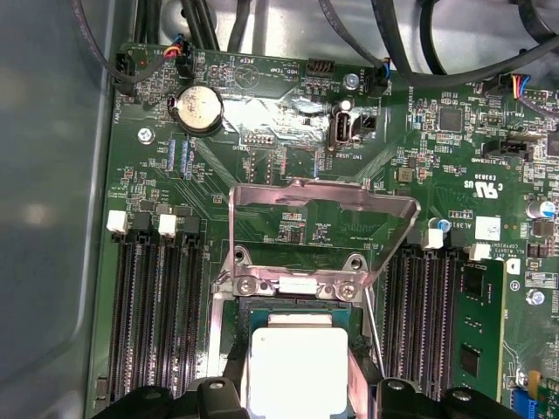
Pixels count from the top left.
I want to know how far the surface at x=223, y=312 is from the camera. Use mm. 159mm
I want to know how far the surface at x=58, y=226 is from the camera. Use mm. 128mm
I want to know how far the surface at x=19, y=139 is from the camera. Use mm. 102mm
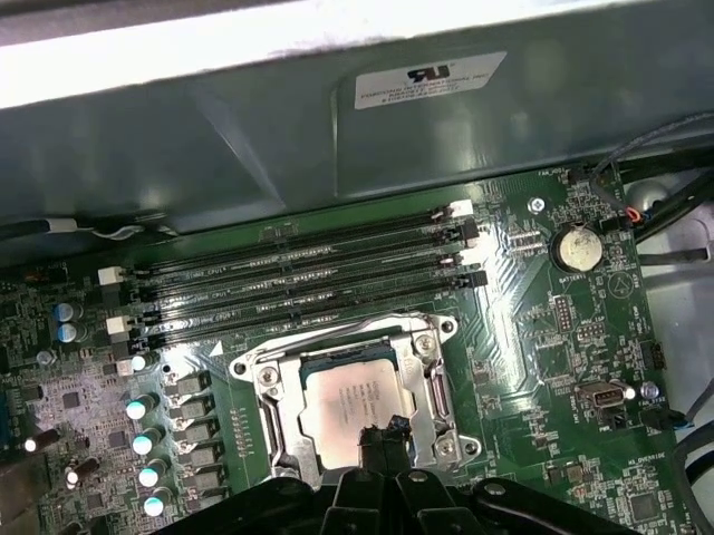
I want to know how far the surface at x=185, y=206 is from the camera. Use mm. 167mm
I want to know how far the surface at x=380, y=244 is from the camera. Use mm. 200mm
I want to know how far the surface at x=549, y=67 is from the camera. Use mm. 96mm
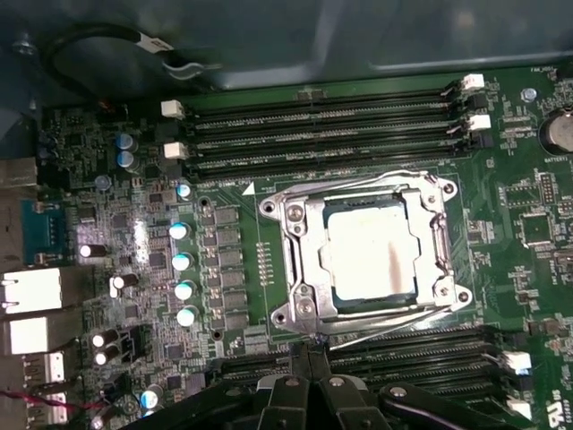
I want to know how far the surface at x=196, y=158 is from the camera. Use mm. 177mm
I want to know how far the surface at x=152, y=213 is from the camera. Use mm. 181mm
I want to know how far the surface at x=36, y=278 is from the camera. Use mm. 147mm
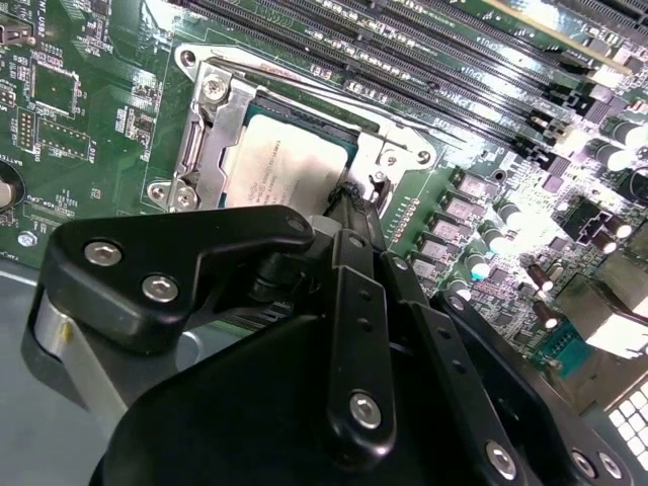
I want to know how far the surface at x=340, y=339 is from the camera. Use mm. 77mm
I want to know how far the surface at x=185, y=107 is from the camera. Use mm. 153mm
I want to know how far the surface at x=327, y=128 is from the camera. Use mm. 151mm
